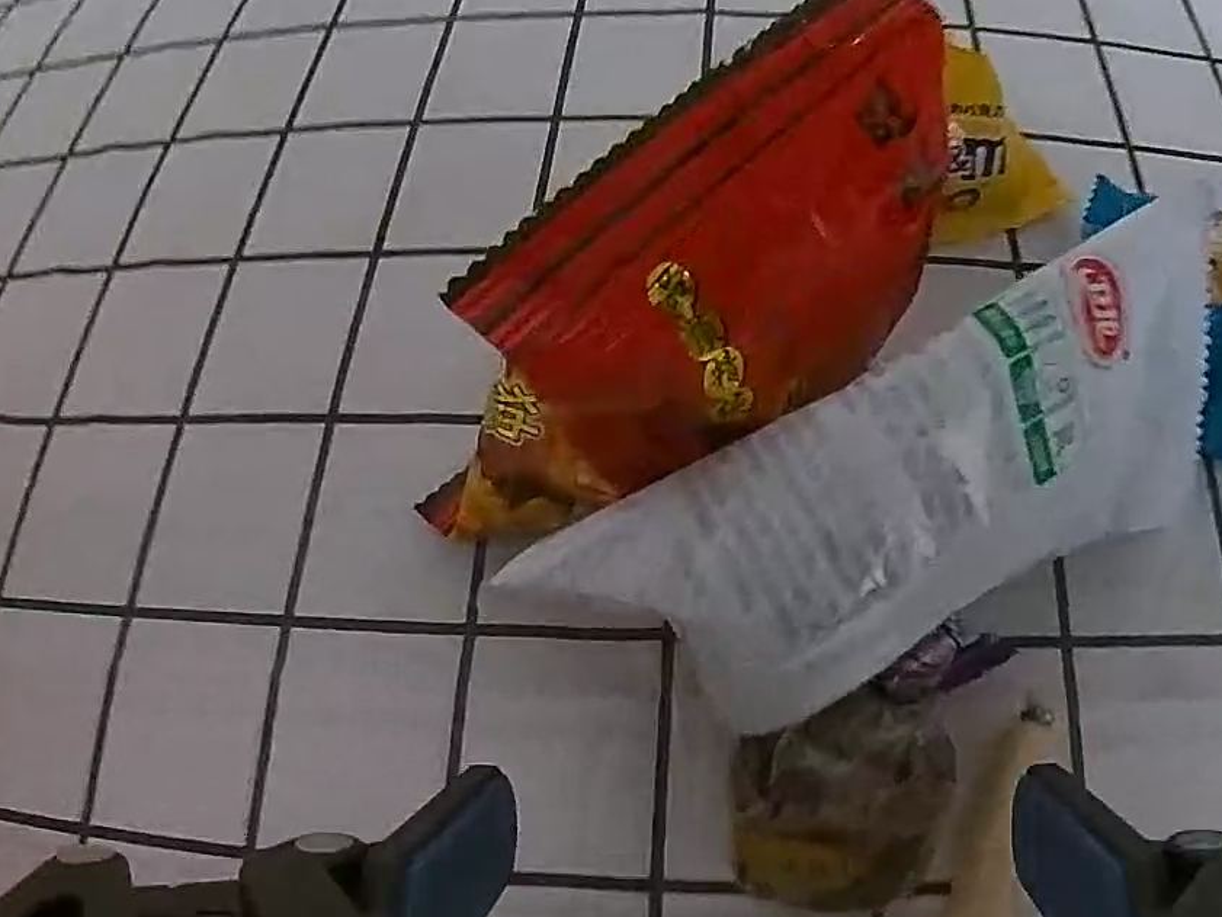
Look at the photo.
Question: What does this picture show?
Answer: It shows a gripper's view of colorful packets and wrapped items lying on a white surface with a dark grid.

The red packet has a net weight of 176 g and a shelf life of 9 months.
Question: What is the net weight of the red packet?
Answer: The red packet has a net weight of 176 g.

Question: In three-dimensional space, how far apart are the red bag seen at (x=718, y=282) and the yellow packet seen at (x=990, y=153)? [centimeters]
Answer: Around 11.7 cm, point to point.

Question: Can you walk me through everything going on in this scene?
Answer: Several packaged items are piled on a white surface with a dark grid, including a red packet with gold lettering, a white packet with green and red printing, and a yellow packet partly hidden behind the red one. A brownish wrapped item sits near the bottom, and bits of blue packaging show at the right. Two dark gripper fingers with blue pads reach in from the bottom edge.

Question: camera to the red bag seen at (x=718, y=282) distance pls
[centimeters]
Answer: Approximately 14.9 cm.

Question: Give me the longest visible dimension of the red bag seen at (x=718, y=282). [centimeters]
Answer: Maybe 10.8 cm.

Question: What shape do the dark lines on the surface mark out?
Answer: They mark out a grid of roughly square cells.

